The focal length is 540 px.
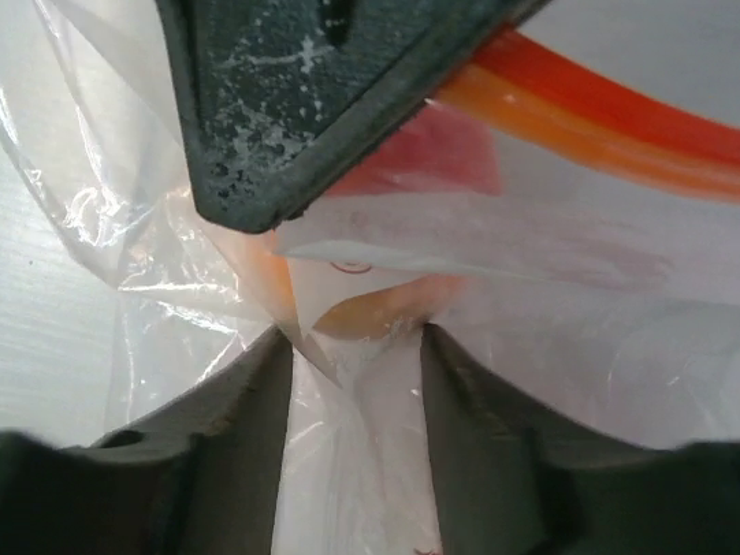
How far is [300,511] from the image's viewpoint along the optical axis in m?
0.204

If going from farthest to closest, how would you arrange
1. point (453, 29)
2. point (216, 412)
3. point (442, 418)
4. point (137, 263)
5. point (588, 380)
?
1. point (588, 380)
2. point (137, 263)
3. point (442, 418)
4. point (216, 412)
5. point (453, 29)

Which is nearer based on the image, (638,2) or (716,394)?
(638,2)

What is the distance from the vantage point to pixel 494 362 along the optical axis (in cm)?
20.0

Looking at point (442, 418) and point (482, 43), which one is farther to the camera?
point (442, 418)

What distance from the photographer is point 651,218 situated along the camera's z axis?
0.195 meters

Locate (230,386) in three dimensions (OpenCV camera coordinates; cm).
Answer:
(-2.5, 2.0, 9.7)

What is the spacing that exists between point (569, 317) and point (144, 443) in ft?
0.548

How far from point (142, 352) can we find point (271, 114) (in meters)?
0.143

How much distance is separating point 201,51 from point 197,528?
0.188 feet

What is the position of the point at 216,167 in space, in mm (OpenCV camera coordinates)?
(-22, -16, 76)

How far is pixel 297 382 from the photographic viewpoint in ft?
0.623

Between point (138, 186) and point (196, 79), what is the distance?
0.373 ft

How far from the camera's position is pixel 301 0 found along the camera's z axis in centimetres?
5.8

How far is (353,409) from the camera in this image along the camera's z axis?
19.3 centimetres

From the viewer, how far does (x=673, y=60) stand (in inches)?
7.24

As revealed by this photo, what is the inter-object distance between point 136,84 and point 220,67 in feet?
0.378

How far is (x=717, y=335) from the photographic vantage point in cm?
21.3

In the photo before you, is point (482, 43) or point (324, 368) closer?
point (482, 43)

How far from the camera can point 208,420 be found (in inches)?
3.21

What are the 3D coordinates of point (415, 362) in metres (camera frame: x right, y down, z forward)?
(0.016, 0.030, 0.192)

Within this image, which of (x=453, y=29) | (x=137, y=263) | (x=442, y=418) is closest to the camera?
(x=453, y=29)

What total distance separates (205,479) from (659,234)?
0.189m
